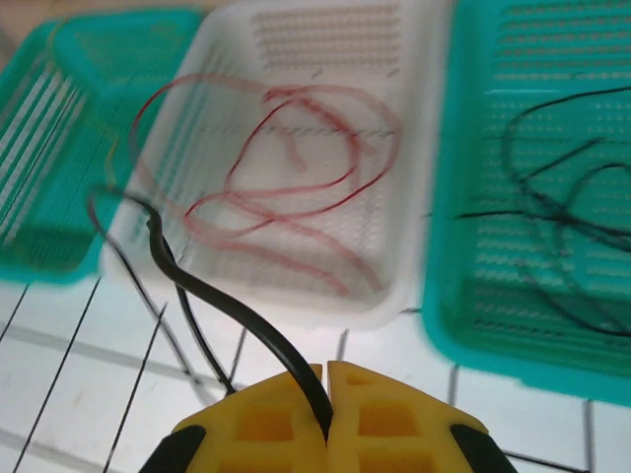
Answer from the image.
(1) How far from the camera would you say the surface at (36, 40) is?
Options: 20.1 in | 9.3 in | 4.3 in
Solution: 20.1 in
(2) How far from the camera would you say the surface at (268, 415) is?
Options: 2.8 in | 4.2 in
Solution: 2.8 in
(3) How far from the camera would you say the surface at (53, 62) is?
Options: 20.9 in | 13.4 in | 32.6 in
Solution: 20.9 in
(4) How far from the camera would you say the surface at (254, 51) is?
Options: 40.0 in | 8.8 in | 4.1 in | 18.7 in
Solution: 18.7 in
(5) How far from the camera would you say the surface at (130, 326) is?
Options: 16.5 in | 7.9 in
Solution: 16.5 in
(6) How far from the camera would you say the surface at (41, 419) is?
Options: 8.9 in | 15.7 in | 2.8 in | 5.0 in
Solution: 15.7 in
